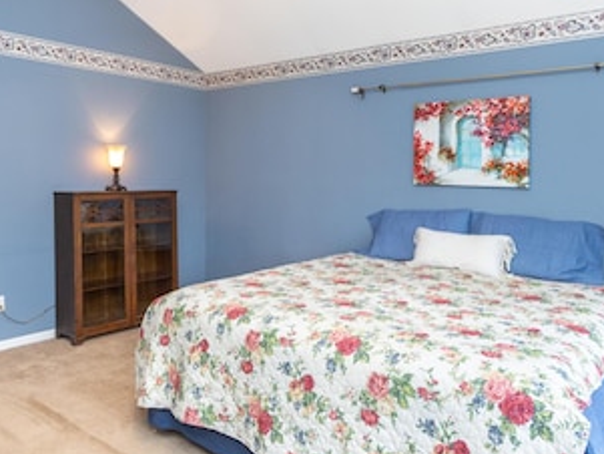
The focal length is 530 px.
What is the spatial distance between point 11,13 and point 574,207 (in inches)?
156

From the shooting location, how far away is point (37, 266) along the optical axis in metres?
3.93

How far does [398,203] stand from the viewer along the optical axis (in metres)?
3.98

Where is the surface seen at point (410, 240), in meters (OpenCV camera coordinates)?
(0.71, 0.07, 3.66)

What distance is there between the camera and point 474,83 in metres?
3.55

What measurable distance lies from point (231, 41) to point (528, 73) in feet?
7.73

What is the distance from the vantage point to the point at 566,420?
150cm

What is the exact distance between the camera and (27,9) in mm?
3650

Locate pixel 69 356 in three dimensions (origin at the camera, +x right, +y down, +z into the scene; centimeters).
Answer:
(-160, 86, 366)

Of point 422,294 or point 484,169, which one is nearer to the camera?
point 422,294

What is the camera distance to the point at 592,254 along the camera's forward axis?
3.09 m

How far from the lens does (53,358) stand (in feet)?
11.9

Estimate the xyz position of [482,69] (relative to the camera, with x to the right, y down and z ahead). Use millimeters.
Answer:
(1186, -1061, 3529)

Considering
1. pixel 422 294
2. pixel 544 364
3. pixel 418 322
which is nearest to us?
pixel 544 364

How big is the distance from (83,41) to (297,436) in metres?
3.46

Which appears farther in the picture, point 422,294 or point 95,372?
point 95,372

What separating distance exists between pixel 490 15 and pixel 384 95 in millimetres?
923

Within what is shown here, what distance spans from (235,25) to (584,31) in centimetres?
247

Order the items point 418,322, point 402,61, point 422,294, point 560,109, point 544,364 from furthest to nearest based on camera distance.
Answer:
point 402,61
point 560,109
point 422,294
point 418,322
point 544,364

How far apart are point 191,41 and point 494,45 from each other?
99.5 inches

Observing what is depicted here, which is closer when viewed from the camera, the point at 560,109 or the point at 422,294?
the point at 422,294

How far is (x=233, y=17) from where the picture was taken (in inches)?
161

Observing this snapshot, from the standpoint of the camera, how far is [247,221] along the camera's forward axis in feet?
16.1
